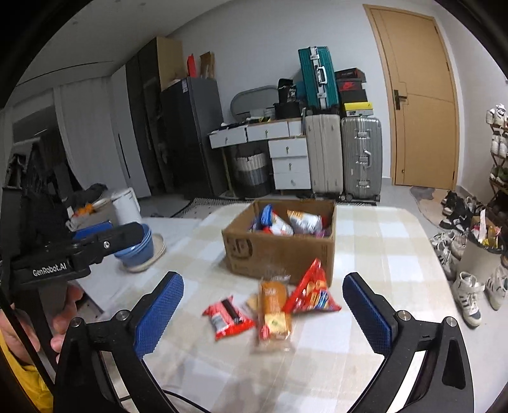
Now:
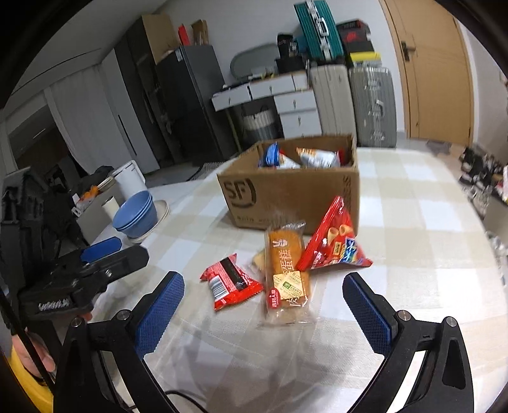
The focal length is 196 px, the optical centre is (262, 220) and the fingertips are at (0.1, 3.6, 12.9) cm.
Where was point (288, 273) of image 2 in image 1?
[275, 313]
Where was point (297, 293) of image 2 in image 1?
[282, 328]
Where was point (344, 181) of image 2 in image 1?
[322, 249]
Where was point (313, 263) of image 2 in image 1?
[294, 307]
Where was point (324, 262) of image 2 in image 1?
[302, 307]
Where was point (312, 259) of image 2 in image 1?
[294, 304]
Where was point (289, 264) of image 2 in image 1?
[277, 307]
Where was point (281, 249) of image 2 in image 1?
[271, 296]
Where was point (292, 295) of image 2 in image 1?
[278, 330]
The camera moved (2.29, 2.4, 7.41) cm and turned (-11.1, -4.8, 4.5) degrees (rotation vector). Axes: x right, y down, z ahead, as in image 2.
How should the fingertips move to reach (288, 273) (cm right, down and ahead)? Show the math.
Match in image 1: (275, 313)
Lens distortion: small
Without the rotation = (275, 313) rotated by (11.1, 4.8, -4.5) degrees = (296, 269)
Shift in x = 296 − 288 = 8 px, too small to triangulate
Estimated depth ≈ 20.6 cm
Right of the camera = (x − centre x) × depth ÷ focal length = (288 − 262) × 20.6 ÷ 196 = 2.7 cm
Down from the camera = (y − centre y) × depth ÷ focal length = (273 − 220) × 20.6 ÷ 196 = 5.6 cm
From the fingertips = (right, down, depth) − fingertips = (2.7, 5.6, 20.6) − (0.1, 3.6, 12.9) = (2.6, 2.0, 7.7) cm
Between the fingers? no
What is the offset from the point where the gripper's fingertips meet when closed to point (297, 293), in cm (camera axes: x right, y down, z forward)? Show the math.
Match in image 1: (282, 328)
Lens distortion: too large to triangulate
Estimated depth ≈ 19.0 cm
Right of the camera ≈ 3.6 cm
Down from the camera ≈ 7.5 cm
From the fingertips = (right, down, depth) − fingertips = (3.6, 7.5, 19.0) − (0.1, 3.6, 12.9) = (3.5, 3.9, 6.1) cm
Between the fingers? no
